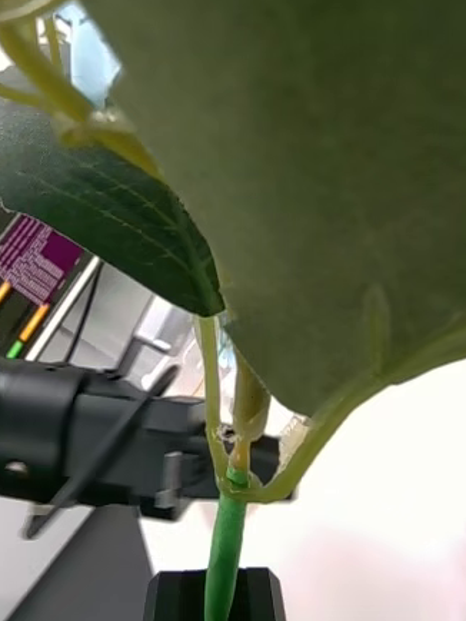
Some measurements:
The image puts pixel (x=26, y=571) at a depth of 2.67m.
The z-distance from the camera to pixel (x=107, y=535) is 2.51m.
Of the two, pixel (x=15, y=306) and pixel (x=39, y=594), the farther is pixel (x=39, y=594).
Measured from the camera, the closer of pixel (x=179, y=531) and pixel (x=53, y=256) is pixel (x=179, y=531).
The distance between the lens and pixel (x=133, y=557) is 2.25m.
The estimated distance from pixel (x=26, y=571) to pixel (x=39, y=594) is 0.13m.
